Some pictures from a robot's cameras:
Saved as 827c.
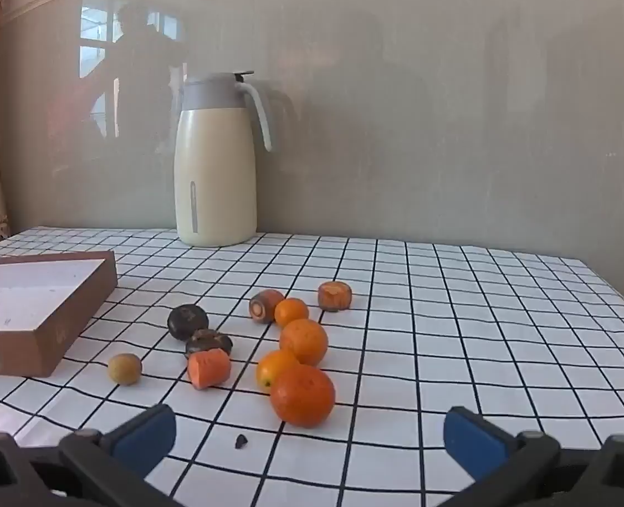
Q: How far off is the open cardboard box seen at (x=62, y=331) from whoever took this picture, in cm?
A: 33.2
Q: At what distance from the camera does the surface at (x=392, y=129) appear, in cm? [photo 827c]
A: 64.5
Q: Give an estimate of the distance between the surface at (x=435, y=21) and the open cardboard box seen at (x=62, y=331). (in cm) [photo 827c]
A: 67.1
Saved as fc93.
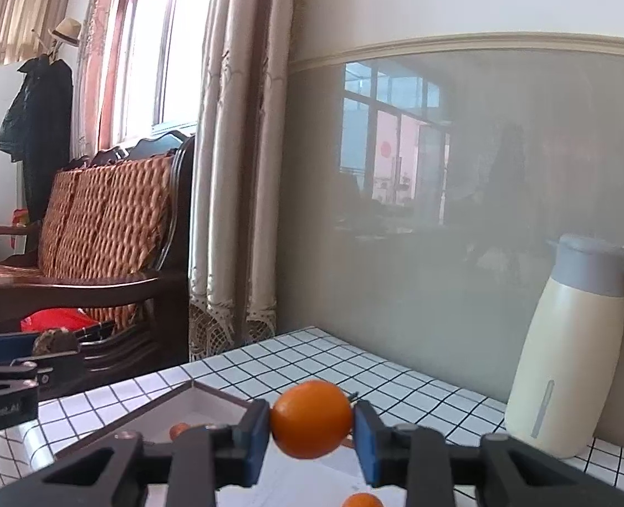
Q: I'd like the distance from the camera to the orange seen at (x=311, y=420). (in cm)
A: 12.1
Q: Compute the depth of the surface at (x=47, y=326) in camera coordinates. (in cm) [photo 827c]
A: 30.4
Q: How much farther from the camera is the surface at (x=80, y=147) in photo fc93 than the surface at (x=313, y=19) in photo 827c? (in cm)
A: 125.0
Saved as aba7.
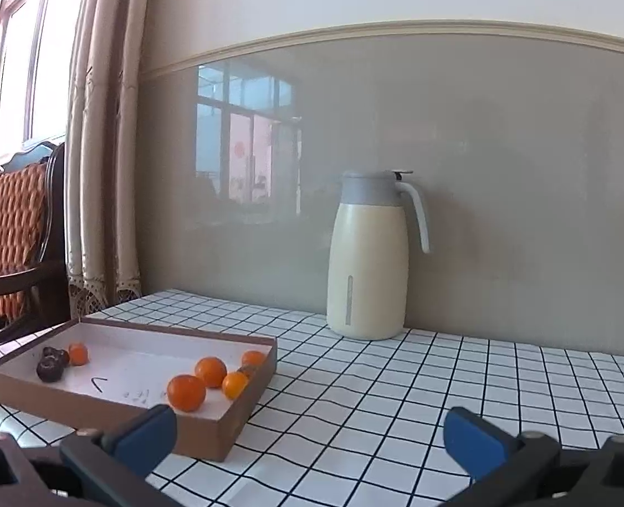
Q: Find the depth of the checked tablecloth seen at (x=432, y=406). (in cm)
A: 44.1
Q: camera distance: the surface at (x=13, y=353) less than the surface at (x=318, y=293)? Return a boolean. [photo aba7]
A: true
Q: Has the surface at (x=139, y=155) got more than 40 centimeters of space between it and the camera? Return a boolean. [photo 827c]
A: true
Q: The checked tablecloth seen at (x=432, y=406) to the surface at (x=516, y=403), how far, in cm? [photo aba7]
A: 11.2
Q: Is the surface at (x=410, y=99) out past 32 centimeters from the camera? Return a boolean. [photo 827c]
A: true
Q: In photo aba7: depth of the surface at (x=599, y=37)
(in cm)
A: 52.4
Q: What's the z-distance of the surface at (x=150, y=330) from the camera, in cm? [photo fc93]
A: 91.8
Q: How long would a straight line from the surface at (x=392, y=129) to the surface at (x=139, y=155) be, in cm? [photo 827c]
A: 46.4
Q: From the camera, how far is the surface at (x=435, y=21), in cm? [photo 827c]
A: 57.8
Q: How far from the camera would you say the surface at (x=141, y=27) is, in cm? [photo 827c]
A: 65.9
